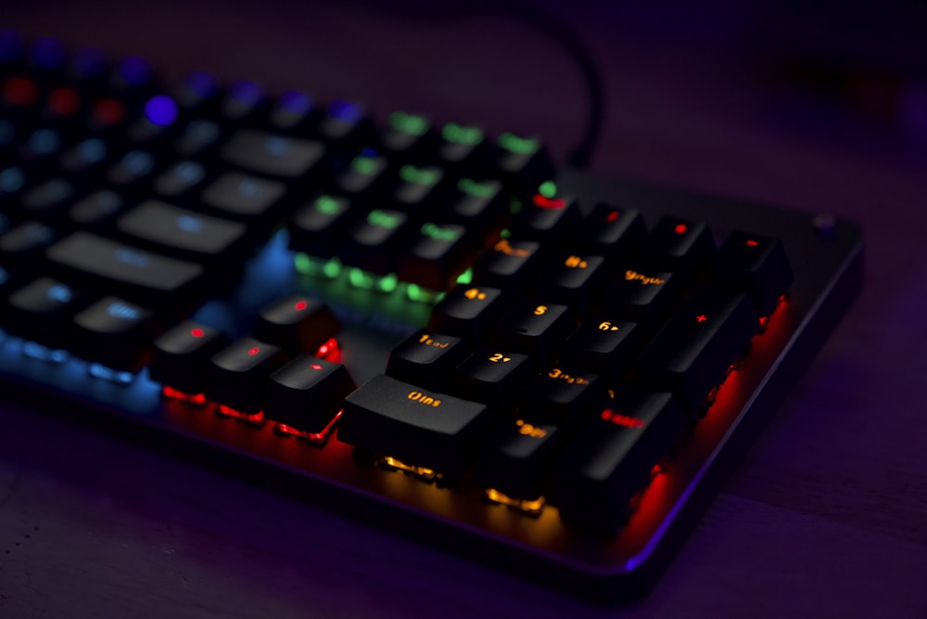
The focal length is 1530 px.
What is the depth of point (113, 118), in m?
0.50
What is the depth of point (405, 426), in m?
0.37
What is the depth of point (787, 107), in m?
0.55
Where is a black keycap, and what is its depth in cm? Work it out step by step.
Location: (127, 269)
Opposite edges: (47, 249), (199, 293)
Size in pixels = sqrt((199 - 47)**2 + (293 - 249)**2) = 158 px
Real size ~ 4.5 cm
Distance from the camera = focal length * real size / size in pixels = 1530 * 4.5 / 158 = 43.6 cm
